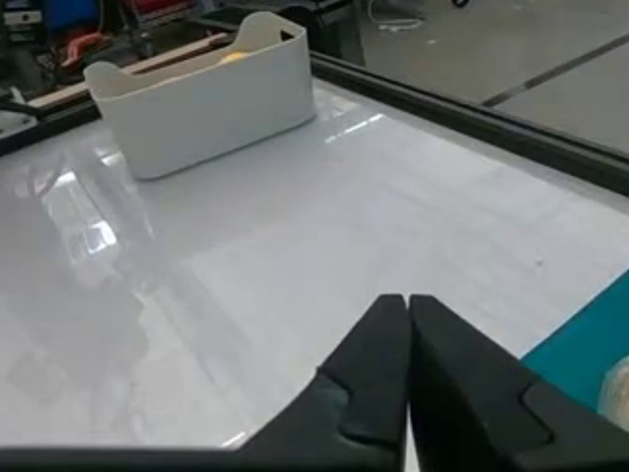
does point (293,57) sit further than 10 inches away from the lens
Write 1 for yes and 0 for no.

1

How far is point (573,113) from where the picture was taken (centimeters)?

~230.8 centimeters.

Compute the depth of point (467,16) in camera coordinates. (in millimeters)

~3482 millimeters.

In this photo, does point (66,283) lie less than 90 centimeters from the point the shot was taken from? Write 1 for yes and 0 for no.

1

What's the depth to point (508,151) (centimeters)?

~46.2 centimeters.

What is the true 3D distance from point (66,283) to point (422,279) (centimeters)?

~24.8 centimeters.

